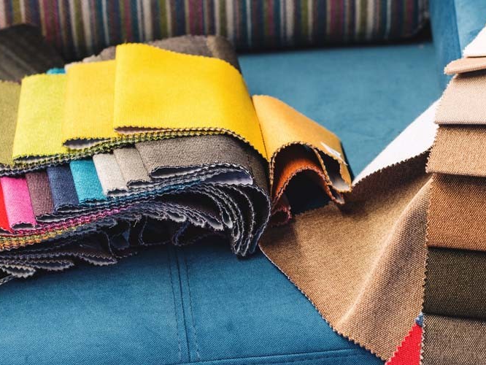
Q: Would you say the tan fabric swatch at (371, 259) is wider than 0.1 metres? (yes/no)
A: yes
Q: How far does the tan fabric swatch at (371, 259) lie from the point of view of this shot? Reply in plain English.
A: Roughly 1.57 metres from the viewpoint.
Q: What's the camera depth reading for the yellow fabric swatch at (181, 95)? Reply in plain English.
A: About 1.60 metres from the camera.
